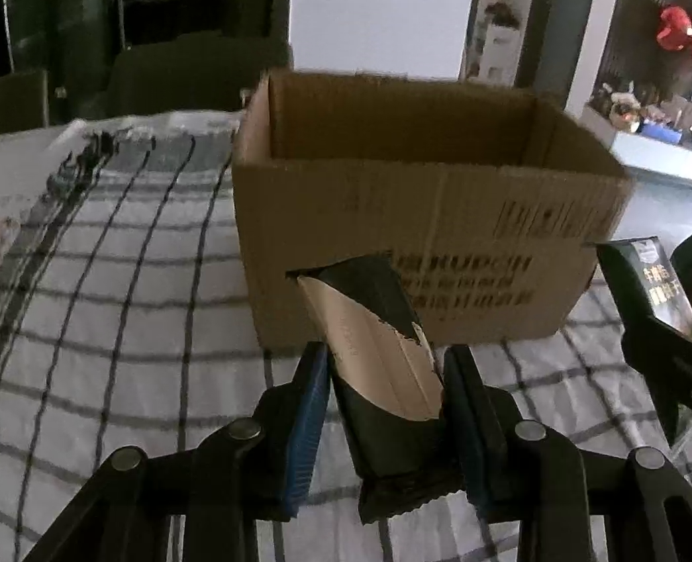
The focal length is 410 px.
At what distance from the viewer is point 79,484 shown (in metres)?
0.19

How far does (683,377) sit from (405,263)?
155 mm

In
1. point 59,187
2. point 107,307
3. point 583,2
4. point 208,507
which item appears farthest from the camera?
point 583,2

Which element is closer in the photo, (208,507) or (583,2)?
(208,507)

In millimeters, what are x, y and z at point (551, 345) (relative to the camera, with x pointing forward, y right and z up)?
(288, 159, -53)

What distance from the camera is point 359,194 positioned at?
0.19 m

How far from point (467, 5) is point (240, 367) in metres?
1.32

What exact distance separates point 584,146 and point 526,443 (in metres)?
0.25

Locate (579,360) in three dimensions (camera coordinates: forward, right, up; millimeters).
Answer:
(275, 179, -65)

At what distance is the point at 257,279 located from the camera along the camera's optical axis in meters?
0.23

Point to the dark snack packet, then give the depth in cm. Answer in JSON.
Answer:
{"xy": [386, 371], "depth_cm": 11.6}

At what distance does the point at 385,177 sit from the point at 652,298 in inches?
4.94

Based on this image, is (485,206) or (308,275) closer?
(308,275)

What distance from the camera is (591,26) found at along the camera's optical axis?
1.78 meters

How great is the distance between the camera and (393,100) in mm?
290

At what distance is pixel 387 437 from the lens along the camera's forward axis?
10.3cm

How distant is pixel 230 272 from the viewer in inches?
13.23

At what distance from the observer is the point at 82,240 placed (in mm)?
356
